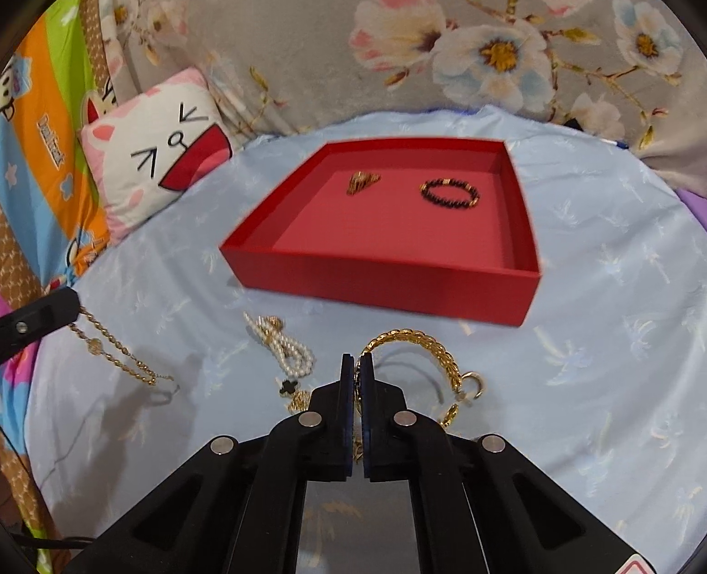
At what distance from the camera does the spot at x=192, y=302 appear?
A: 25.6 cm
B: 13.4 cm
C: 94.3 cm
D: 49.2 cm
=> A: 25.6 cm
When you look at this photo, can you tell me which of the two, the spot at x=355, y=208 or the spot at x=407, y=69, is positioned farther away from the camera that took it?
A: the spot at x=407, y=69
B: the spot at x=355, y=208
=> A: the spot at x=407, y=69
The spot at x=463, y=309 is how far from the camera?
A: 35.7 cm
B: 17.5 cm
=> B: 17.5 cm
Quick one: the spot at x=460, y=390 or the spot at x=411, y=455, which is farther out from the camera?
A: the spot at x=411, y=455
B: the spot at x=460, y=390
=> B: the spot at x=460, y=390
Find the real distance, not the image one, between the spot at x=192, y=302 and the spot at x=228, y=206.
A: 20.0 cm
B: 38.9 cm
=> A: 20.0 cm
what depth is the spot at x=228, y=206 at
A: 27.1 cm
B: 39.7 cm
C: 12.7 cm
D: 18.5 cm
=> B: 39.7 cm
